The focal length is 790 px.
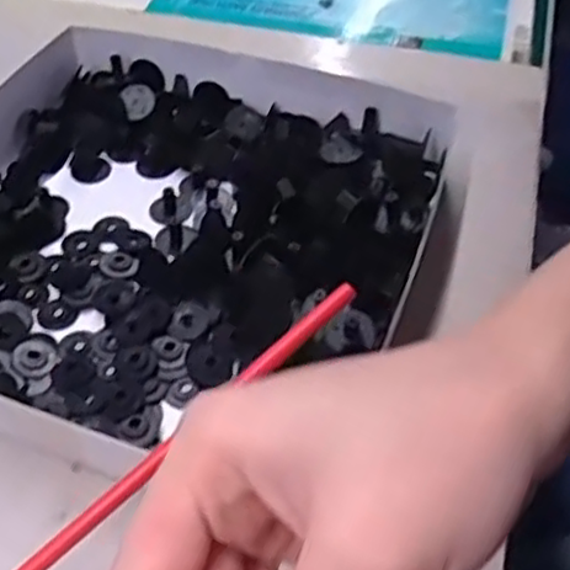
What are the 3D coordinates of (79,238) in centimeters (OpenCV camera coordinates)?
(-9.4, -2.1, 35.7)

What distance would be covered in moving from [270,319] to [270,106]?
0.127 meters

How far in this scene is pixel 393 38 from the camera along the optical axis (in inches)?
18.48

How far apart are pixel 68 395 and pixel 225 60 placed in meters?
0.187

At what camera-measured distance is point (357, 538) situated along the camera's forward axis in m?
0.142

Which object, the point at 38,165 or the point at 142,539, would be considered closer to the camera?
the point at 142,539

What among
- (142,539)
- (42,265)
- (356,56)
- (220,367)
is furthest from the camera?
(356,56)

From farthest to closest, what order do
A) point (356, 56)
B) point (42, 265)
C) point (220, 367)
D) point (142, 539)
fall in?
point (356, 56), point (42, 265), point (220, 367), point (142, 539)

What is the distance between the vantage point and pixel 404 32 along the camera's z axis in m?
0.473

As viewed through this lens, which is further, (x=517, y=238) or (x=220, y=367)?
(x=517, y=238)

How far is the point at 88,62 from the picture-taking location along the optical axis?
0.407 m

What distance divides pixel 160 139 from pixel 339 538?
0.281 m

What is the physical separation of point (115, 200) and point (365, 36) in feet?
0.614

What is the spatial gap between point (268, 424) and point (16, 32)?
40.2 cm

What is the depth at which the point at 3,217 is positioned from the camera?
35.3cm

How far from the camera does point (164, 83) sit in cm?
40.2

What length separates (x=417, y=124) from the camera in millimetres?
373

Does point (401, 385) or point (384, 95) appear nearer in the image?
point (401, 385)

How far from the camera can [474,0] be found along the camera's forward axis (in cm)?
49.0

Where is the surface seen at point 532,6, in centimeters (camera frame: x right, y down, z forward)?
(14.8, -16.7, 48.4)

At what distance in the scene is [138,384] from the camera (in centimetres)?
30.1

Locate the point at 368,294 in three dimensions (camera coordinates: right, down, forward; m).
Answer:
(0.033, 0.004, 0.323)

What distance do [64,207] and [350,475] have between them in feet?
0.862
